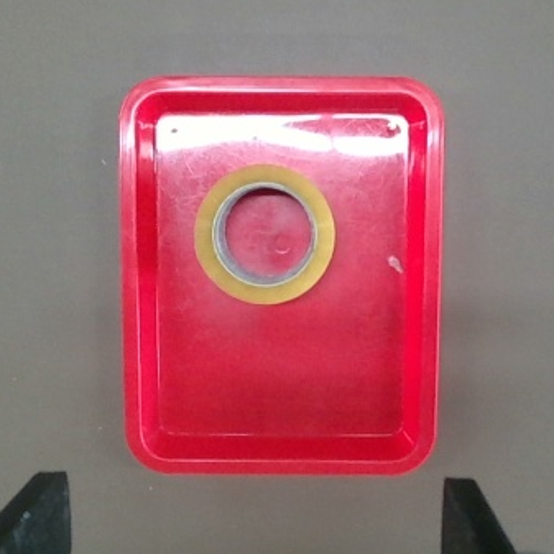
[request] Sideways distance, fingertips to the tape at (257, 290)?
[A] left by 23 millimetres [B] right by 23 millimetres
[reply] [A]
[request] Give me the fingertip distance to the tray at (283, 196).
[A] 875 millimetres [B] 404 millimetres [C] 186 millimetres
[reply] [B]
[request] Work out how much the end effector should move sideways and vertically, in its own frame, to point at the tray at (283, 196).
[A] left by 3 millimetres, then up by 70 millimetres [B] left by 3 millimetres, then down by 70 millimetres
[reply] [A]
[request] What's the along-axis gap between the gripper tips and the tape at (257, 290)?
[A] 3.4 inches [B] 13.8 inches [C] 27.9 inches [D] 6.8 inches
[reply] [B]
